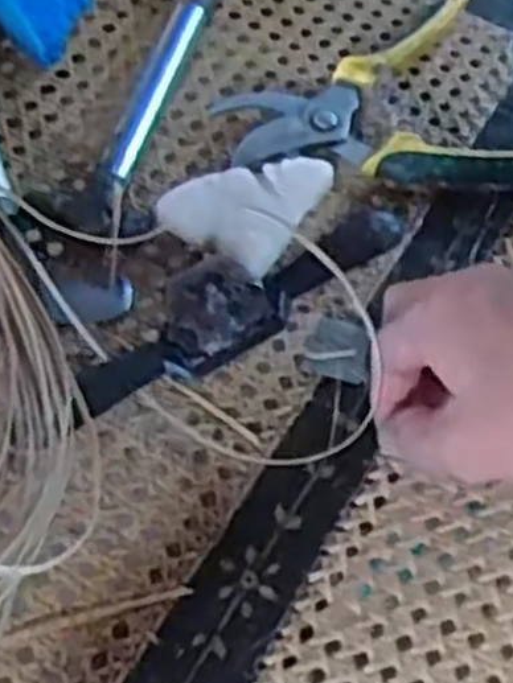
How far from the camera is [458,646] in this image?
0.39 m

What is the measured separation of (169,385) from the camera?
463mm

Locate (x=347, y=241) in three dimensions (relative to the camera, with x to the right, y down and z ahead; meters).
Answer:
(0.044, -0.048, 0.489)

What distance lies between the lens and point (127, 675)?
1.345ft

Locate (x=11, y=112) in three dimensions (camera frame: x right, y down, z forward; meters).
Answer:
(-0.126, -0.118, 0.529)

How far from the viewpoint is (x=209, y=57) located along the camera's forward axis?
551 millimetres

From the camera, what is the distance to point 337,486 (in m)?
0.45

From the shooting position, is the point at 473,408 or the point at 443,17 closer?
the point at 473,408

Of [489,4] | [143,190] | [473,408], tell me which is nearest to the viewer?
[473,408]

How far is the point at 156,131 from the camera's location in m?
0.53

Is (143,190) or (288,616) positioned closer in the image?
(288,616)

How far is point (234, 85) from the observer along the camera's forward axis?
1.789 ft

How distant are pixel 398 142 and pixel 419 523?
194 millimetres

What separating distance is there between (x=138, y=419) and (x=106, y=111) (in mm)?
172

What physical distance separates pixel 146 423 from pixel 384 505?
109 millimetres

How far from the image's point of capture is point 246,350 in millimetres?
475

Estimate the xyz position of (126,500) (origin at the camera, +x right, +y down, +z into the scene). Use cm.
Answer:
(-5.4, 6.6, 44.0)

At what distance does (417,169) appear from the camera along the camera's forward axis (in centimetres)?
50.7

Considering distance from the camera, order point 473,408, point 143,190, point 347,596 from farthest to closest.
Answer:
point 143,190, point 347,596, point 473,408

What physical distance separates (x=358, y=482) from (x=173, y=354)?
0.327 feet

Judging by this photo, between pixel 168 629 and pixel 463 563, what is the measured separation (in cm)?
11.9

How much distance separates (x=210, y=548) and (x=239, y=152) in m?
0.20

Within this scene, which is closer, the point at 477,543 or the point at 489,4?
the point at 477,543
